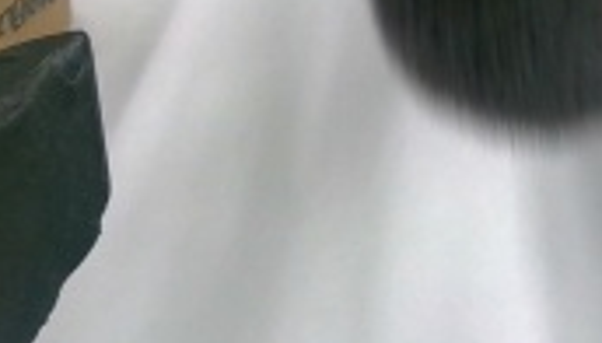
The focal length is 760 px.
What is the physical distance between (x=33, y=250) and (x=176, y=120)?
18.8 cm

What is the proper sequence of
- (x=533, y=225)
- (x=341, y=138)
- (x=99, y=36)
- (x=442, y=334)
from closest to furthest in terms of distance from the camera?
(x=442, y=334) < (x=533, y=225) < (x=341, y=138) < (x=99, y=36)

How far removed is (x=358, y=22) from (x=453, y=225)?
10.7 centimetres

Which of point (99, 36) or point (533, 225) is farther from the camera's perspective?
point (99, 36)

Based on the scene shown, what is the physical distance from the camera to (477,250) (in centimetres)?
23.5

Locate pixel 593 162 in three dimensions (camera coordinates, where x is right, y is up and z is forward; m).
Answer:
(0.103, 0.003, 0.259)

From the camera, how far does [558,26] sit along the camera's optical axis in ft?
0.394

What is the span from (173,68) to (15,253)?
0.213 metres

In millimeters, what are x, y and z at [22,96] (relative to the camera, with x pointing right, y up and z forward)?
(-29, 8, 83)

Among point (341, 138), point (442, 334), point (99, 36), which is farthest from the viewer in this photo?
point (99, 36)

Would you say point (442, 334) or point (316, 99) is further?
point (316, 99)

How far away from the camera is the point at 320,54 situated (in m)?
0.296

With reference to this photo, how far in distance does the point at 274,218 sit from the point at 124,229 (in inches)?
1.80

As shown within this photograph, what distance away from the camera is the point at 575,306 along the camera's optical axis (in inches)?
8.74

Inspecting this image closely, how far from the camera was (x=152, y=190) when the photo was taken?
251 mm

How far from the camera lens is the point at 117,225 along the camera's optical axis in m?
0.242

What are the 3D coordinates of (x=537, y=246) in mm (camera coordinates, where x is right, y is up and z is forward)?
(74, -24, 236)

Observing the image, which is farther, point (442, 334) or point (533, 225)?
point (533, 225)

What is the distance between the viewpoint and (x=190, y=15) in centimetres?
31.1

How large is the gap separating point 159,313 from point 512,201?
116 millimetres

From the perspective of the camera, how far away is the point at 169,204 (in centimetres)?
24.7

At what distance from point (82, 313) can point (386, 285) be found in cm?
8.6

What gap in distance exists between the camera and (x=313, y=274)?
9.06 inches
